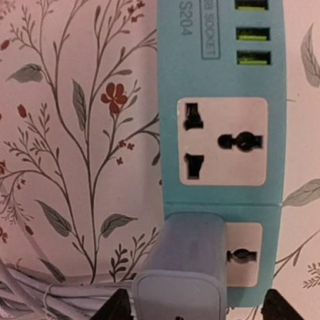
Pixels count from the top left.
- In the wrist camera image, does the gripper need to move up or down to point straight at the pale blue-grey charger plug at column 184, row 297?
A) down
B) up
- B
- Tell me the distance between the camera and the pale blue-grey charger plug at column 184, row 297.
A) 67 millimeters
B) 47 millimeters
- A
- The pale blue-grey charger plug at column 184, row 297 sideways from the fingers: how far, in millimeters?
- Left by 4 millimeters.
